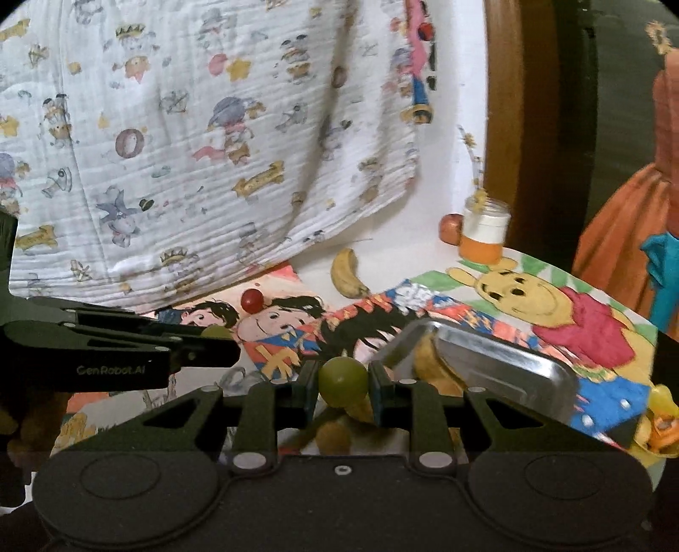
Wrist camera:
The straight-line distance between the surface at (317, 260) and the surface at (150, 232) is 0.267 m.
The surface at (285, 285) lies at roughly 0.456 m from the camera.
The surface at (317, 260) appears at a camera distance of 0.511 m.
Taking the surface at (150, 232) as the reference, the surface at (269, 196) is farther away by 0.066 m.
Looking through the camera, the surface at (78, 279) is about 0.290 m away.
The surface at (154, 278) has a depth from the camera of 0.346 m.
